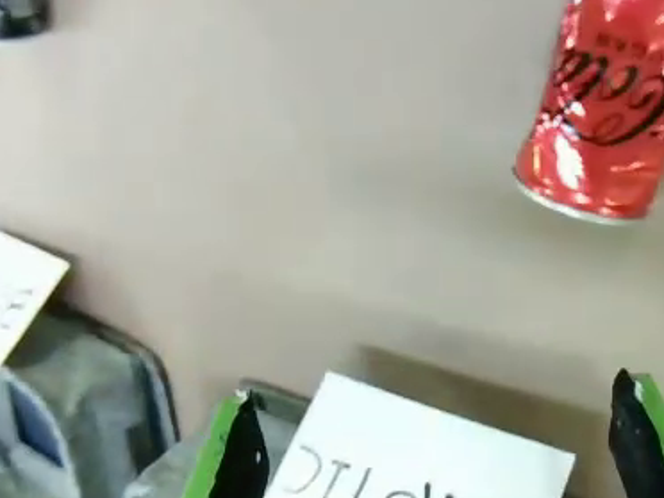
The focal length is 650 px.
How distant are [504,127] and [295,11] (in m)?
0.101

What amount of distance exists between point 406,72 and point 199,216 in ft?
0.445

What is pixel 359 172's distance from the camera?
0.270m

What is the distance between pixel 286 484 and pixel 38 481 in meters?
0.401

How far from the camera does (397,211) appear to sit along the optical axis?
26.7 cm

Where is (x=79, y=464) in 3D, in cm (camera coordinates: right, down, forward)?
(-15.2, 12.6, 35.1)

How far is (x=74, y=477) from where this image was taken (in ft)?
1.140

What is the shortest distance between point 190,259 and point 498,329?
6.54 inches

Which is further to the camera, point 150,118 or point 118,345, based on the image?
point 118,345

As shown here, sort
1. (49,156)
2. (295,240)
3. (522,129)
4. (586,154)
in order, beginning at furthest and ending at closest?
(49,156), (295,240), (522,129), (586,154)

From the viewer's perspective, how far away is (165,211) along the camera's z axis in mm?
338

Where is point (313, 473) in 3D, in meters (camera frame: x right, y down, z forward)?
(-0.009, 0.094, 0.262)

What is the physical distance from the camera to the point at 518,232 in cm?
24.4

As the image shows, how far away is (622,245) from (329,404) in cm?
13.8

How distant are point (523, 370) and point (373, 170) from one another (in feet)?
0.346

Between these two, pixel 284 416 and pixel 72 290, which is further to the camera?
pixel 72 290

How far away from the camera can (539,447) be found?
0.237m

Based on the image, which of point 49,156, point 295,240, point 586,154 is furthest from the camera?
point 49,156

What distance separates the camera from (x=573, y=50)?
175 millimetres

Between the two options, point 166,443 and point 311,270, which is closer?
point 311,270

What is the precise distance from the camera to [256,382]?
351mm

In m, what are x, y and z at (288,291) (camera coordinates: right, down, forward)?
(-0.021, 0.020, 0.310)

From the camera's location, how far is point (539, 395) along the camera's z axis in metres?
0.261
